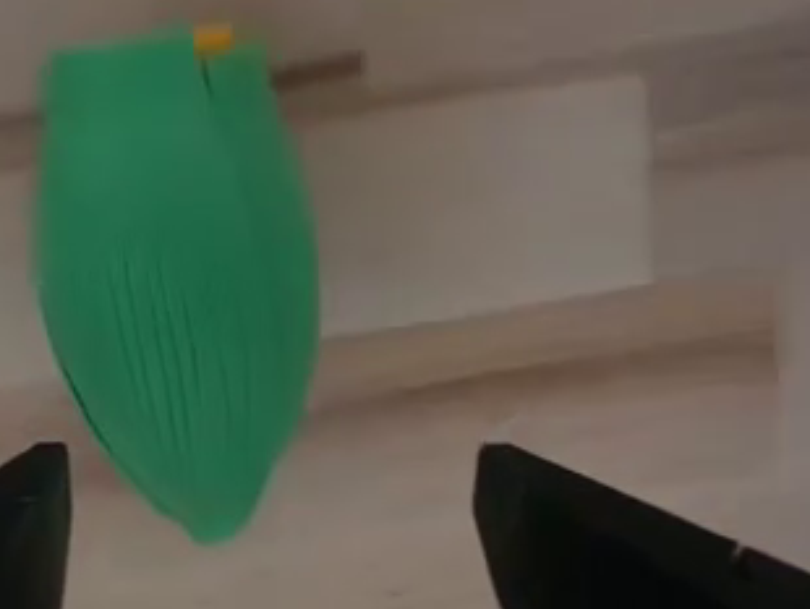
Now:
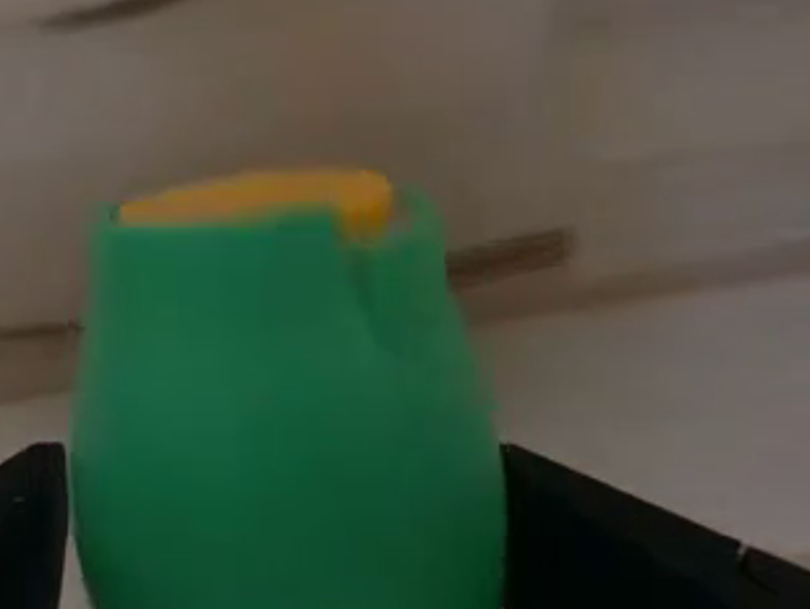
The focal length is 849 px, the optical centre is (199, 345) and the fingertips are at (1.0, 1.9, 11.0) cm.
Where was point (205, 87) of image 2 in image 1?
out of view
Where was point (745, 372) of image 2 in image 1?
[485, 162]
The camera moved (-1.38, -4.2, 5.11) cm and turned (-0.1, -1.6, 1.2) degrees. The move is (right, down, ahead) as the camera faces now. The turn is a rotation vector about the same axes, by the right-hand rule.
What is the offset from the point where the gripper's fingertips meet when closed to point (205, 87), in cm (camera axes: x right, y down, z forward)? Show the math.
Match in image 1: out of view, so can't triangulate
Depth by eye ≈ 10.6 cm
Right of the camera = (x - centre x) × depth / focal length = (205 - 199) × 10.6 / 849 = 0.1 cm
Down from the camera = (y - centre y) × depth / focal length = (87 - 345) × 10.6 / 849 = -3.2 cm
Offset = (right, down, depth) - fingertips = (0.1, -3.2, 10.6) - (1.0, 1.9, 11.0) = (-0.9, -5.1, -0.4) cm
Would the fingertips close on that exact spot? no
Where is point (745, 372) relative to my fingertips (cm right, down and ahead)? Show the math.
Match in image 1: (485, 162)
Lens distortion: small
Without the rotation = (485, 162) rotated by (0.1, 1.6, -1.2) degrees = (508, 152)
Shift in x = 508 - 745 = -237 px
Pixels from centre = 508 - 199 = 309 px
Depth = (focal length × move right - pixels from centre × move ahead) / shift = (849 × (-1.38) - 309 × 5.11) / (-237) = (-1171.62 - 1578.99) / (-237) = -2750.61 / (-237) = 11.6 cm
Right of the camera = (x - centre x) × depth / focal length = (745 - 199) × 11.6 / 849 = 7.5 cm
Down from the camera = (y - centre y) × depth / focal length = (372 - 345) × 11.6 / 849 = 0.4 cm
Offset = (right, down, depth) - fingertips = (7.5, 0.4, 11.6) - (1.0, 1.9, 11.0) = (6.5, -1.5, 0.6) cm
Would the fingertips close on that exact spot? no
